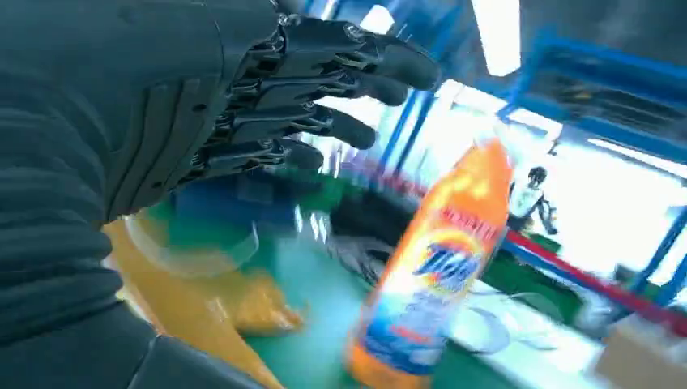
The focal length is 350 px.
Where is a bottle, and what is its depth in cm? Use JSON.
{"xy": [440, 258], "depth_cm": 32.1}
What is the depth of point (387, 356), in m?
0.334
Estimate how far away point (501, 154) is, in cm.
32.7
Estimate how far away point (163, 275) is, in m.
0.368
